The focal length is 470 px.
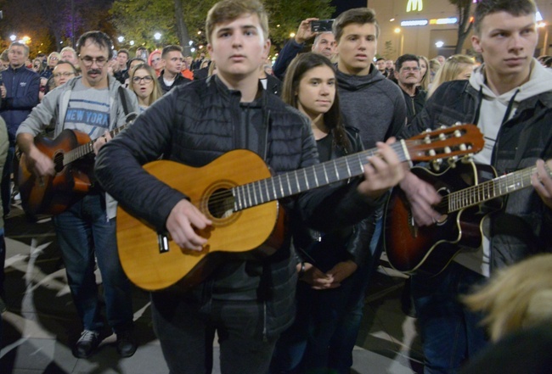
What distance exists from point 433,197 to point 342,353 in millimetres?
1366

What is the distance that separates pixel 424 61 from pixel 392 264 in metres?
5.43

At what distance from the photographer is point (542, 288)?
2.92 ft

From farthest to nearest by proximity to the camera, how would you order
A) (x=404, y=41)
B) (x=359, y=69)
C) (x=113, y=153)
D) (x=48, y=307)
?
(x=404, y=41) → (x=48, y=307) → (x=359, y=69) → (x=113, y=153)

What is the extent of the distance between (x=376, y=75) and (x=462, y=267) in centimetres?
163

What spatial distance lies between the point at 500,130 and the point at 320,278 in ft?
4.14

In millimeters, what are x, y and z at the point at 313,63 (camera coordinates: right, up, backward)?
(245, 803, -3053)

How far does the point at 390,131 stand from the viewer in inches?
138

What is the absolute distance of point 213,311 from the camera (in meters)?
1.92

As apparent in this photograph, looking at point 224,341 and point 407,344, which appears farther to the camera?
point 407,344

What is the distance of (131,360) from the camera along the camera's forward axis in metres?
3.58

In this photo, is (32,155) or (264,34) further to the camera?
(32,155)

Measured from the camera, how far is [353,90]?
3471mm

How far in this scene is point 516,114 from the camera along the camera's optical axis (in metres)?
2.21

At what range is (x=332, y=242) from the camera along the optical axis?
9.35ft

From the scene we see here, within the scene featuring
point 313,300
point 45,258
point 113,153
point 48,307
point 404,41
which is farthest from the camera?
point 404,41

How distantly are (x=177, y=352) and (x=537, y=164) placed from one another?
66.6 inches

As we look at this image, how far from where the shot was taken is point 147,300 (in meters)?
4.63

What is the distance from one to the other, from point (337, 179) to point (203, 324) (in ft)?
2.85

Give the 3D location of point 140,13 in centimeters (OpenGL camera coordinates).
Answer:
(-876, 1120, -3045)

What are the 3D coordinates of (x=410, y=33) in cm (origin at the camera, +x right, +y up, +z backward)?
(1152, 1315, -4031)

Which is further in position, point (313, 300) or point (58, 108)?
point (58, 108)

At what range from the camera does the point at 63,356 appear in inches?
141
